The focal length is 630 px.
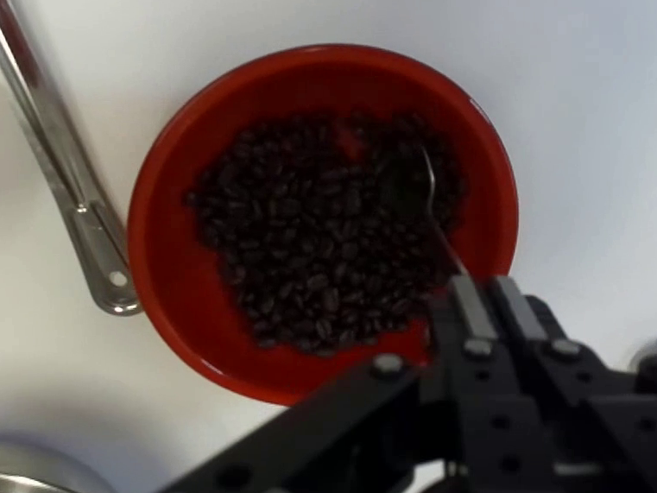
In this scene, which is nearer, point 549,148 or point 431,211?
point 431,211

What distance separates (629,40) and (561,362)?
0.235m

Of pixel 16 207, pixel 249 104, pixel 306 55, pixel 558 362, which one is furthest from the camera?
pixel 16 207

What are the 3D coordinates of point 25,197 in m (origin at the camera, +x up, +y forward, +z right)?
(0.022, 0.294, -0.136)

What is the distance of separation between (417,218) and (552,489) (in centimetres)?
21.4

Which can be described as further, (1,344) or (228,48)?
(1,344)

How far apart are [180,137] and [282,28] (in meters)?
0.073

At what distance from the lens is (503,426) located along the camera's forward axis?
9.6cm

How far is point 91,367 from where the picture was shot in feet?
1.085

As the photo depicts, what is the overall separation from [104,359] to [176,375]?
3.7cm

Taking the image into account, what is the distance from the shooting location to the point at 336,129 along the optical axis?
0.921 ft

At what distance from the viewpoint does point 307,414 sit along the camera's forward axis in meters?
0.107

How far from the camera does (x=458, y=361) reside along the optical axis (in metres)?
0.124

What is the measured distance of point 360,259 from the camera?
0.301 meters

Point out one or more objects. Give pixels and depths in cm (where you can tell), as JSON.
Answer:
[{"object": "spoon", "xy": [447, 245]}, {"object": "red bowl", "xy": [163, 223], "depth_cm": 27.1}]

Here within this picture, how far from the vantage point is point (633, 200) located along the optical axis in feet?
1.086

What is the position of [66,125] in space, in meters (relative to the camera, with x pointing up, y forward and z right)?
(0.052, 0.279, -0.112)

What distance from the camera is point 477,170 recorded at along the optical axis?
27.3 centimetres
